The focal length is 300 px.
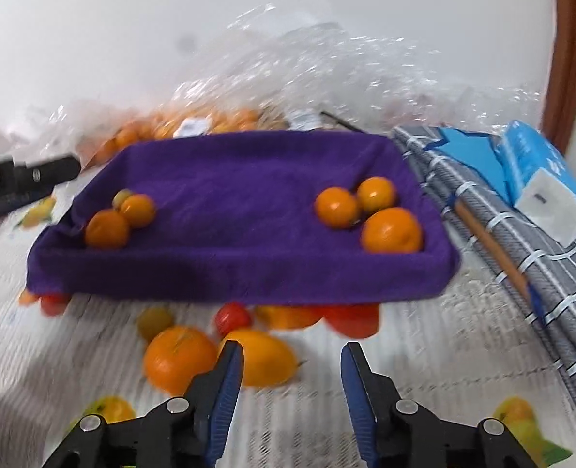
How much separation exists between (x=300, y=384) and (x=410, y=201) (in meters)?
0.168

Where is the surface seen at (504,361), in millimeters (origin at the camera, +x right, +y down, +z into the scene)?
(144, 79, 145)

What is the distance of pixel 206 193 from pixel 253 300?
0.480 feet

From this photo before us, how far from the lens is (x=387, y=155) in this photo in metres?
0.298

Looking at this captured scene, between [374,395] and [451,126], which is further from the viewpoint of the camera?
[451,126]

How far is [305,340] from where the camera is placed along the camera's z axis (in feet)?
0.563

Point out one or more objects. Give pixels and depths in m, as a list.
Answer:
- small yellow-green fruit (121,195): 0.256 m
- blue tissue pack (538,171): 0.198 m
- purple towel (237,269): 0.177 m
- pencil (495,254): 0.195 m
- yellow fruit (262,355): 0.139 m

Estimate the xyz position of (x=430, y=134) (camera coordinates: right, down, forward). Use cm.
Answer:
(15.8, -11.6, 29.7)

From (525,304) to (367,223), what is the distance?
139 mm

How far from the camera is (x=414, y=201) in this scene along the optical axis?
0.743 ft

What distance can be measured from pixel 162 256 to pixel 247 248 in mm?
70

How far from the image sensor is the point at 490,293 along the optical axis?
189 millimetres

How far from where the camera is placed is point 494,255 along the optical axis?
195 mm

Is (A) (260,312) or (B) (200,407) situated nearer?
(B) (200,407)

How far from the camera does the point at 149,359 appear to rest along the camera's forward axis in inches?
5.27

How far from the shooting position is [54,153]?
0.333 m

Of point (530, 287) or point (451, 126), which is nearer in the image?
point (530, 287)

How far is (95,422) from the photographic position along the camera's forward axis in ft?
0.184
